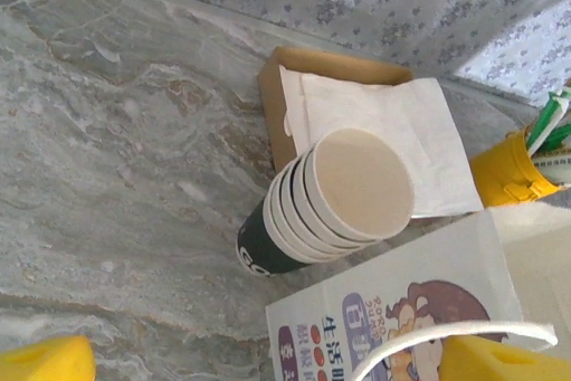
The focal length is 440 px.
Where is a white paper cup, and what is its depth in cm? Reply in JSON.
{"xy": [358, 180], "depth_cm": 35.0}
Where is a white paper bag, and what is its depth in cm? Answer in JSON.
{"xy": [447, 277], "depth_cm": 23.0}
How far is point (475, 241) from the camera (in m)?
0.22
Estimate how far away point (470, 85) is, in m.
0.78
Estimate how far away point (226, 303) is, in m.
0.42
